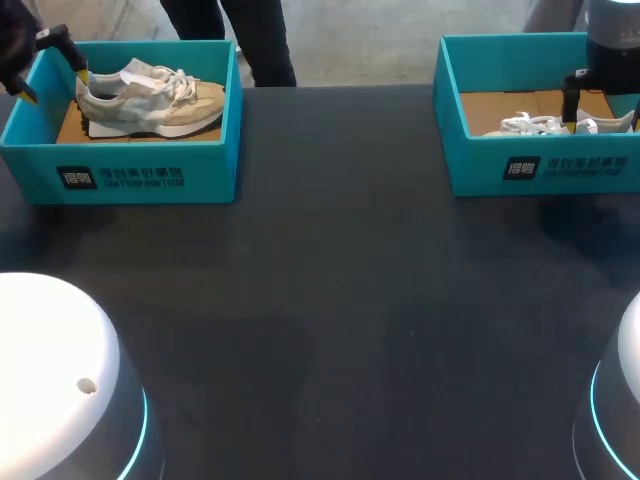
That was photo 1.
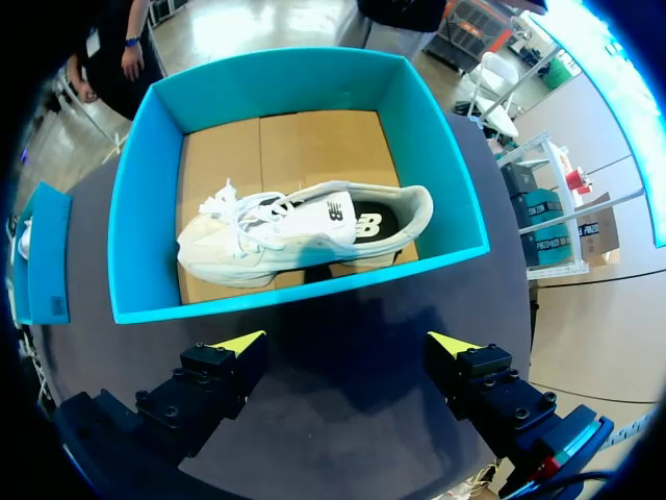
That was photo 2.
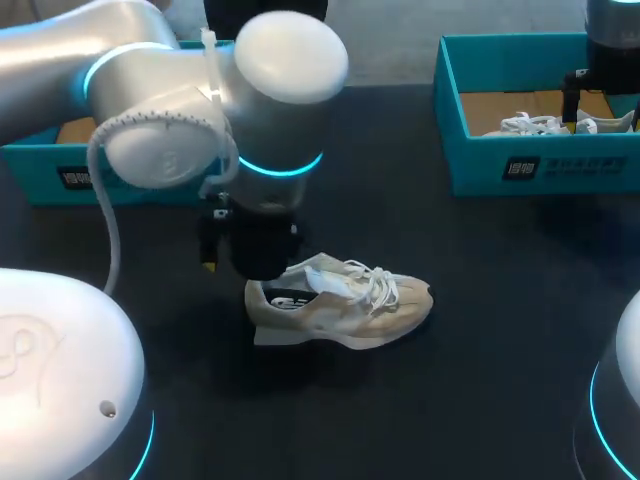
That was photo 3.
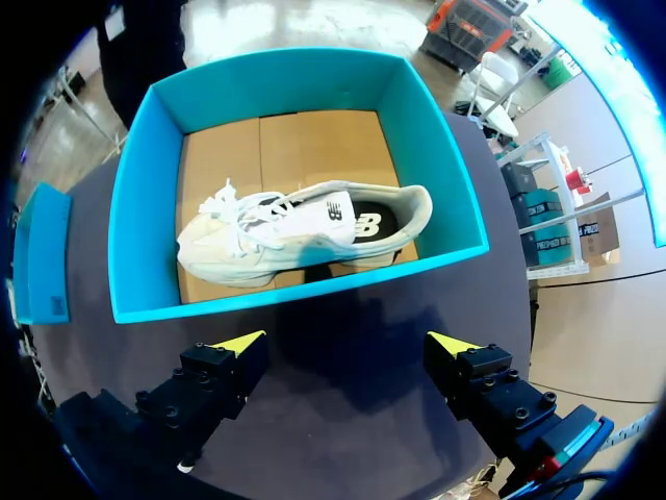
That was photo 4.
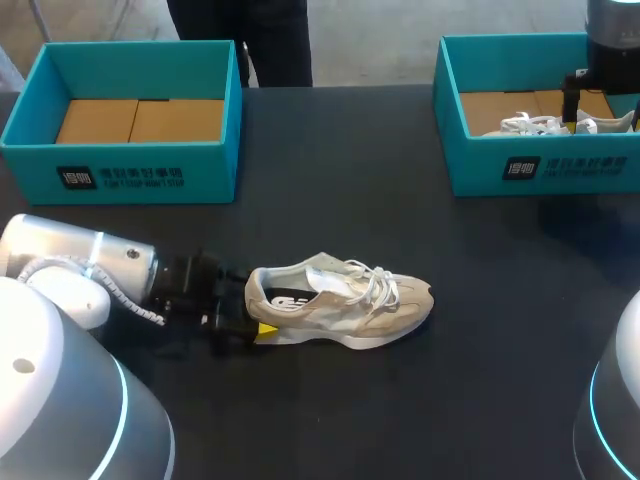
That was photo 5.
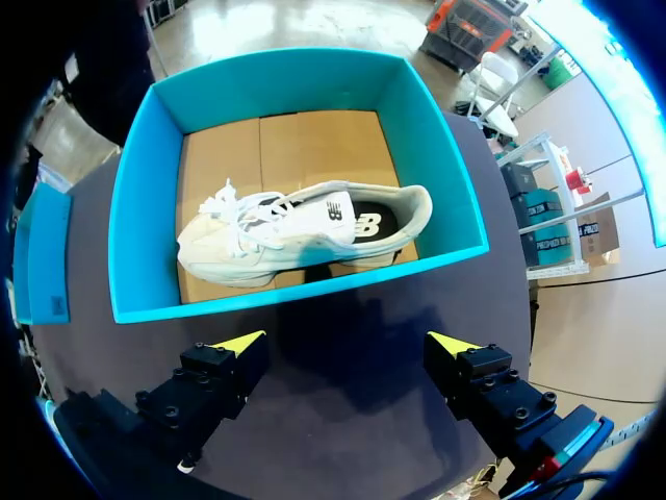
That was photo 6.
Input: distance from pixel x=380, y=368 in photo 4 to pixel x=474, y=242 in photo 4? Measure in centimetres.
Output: 21.6 cm
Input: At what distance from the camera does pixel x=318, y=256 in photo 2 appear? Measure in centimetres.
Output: 19.5 cm
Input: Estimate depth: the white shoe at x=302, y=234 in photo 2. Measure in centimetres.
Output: 18.1 cm
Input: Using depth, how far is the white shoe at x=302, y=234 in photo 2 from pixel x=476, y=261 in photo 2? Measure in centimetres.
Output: 32.4 cm
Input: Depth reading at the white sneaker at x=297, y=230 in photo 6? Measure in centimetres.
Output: 18.9 cm
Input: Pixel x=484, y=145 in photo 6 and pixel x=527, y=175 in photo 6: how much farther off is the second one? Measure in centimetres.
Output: 64.9 cm
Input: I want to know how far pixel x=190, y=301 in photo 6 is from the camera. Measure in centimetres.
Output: 24.2 cm
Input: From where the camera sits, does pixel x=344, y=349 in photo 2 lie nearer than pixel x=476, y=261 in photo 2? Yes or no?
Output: Yes
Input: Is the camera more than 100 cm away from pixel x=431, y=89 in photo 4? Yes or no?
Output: Yes
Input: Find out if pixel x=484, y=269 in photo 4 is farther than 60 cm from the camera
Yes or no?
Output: No
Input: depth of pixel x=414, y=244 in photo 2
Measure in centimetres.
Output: 32.9 cm
